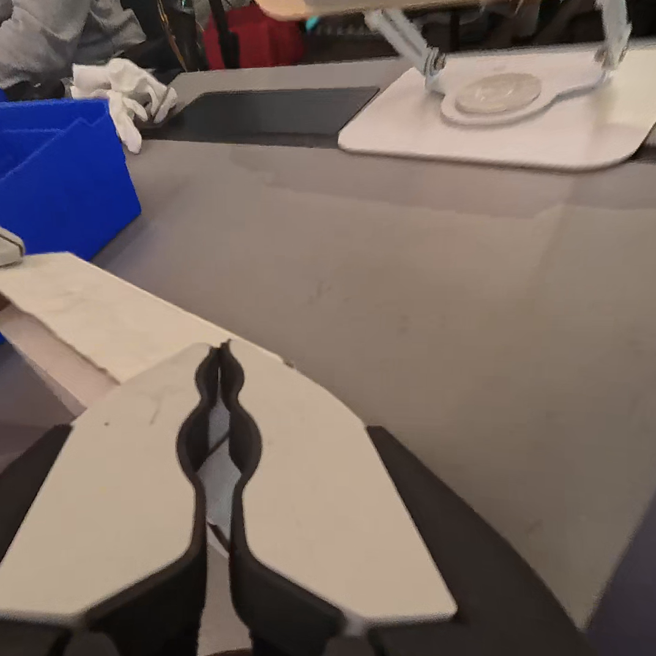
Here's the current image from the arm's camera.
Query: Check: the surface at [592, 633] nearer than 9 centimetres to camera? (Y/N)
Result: N
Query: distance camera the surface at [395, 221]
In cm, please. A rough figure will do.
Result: ~39 centimetres
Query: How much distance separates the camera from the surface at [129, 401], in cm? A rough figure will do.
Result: ~9 centimetres
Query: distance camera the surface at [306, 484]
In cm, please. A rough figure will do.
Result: ~8 centimetres
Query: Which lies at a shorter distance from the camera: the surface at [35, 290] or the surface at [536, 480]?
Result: the surface at [35, 290]
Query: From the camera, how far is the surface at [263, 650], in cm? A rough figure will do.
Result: ~19 centimetres
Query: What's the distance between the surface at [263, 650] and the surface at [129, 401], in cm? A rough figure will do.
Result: ~15 centimetres
